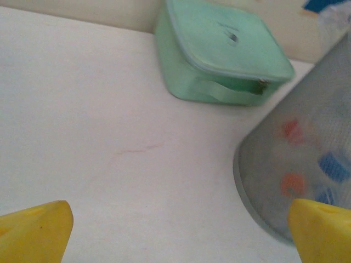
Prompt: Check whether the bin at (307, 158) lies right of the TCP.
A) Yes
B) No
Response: A

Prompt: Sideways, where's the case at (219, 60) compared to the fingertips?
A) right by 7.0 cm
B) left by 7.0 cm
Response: A

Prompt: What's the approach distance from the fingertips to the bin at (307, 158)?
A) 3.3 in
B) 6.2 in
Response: B

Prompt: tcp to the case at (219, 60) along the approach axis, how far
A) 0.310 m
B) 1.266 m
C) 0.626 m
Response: A

